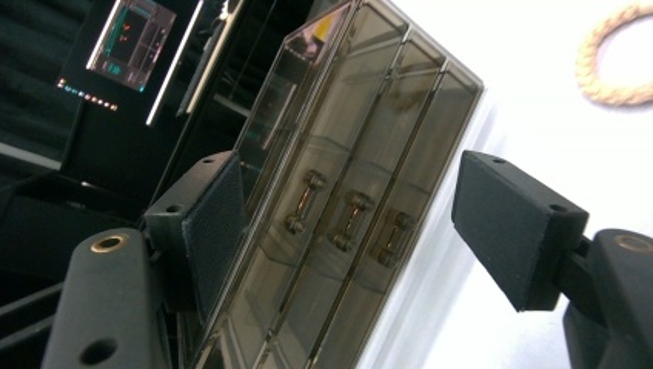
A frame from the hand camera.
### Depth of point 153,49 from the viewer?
Maybe 1.303 m.

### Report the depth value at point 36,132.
Looks like 1.343 m.

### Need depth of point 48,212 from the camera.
Around 1.019 m.

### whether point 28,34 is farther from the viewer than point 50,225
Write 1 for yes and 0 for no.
1

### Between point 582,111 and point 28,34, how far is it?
About 1.820 m.

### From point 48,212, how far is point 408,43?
I get 1.236 m.

